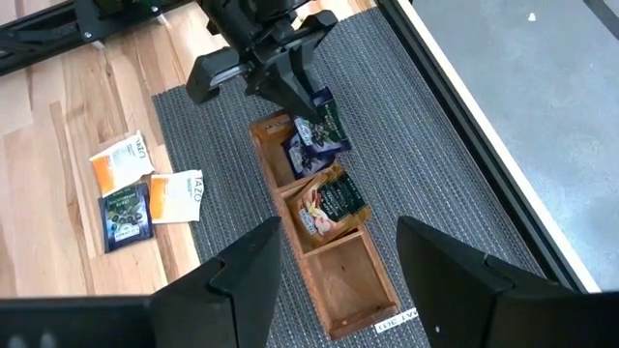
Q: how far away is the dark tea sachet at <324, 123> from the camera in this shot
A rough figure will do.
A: 13 inches
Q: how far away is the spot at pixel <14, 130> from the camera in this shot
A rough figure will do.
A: 18 inches
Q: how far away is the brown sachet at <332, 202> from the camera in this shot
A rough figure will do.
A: 13 inches
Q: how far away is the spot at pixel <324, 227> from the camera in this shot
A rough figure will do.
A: 14 inches
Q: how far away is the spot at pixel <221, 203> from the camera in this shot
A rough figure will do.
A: 16 inches
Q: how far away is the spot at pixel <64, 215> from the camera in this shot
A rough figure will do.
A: 16 inches
